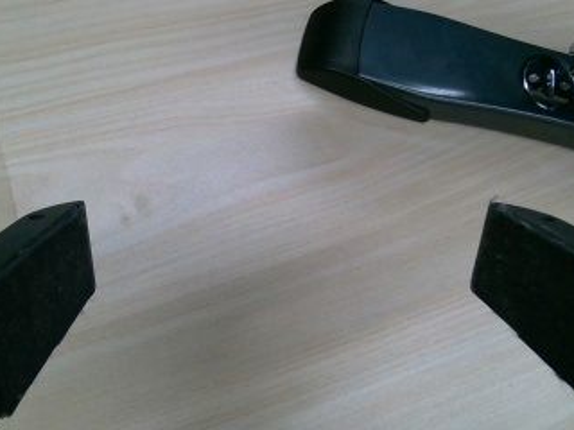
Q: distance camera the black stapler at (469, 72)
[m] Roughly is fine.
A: 0.17 metres
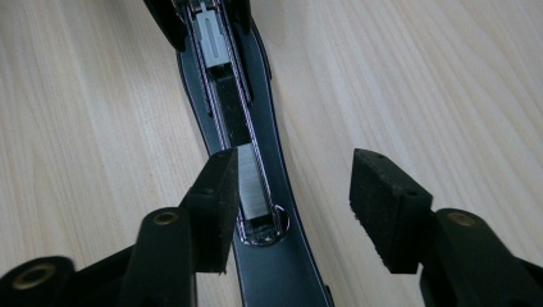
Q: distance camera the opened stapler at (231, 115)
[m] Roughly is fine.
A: 0.13 metres
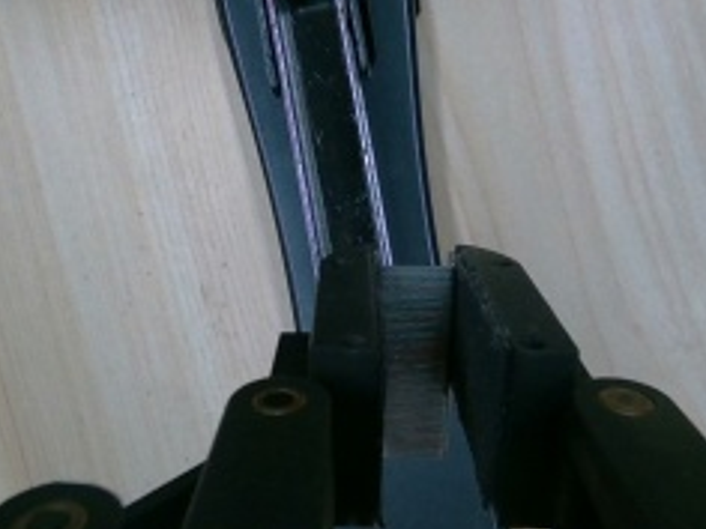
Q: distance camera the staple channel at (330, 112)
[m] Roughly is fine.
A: 0.14 metres
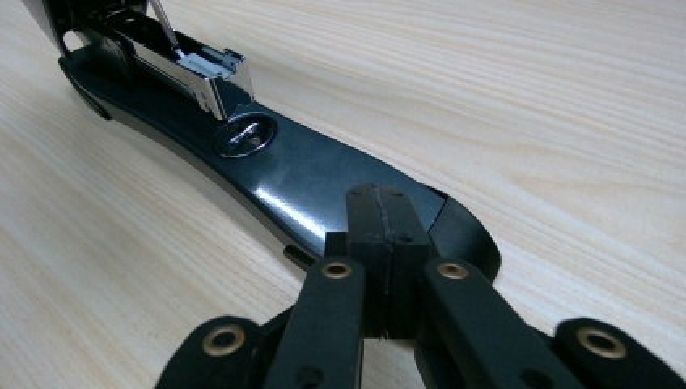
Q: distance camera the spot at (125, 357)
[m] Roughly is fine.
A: 0.11 metres
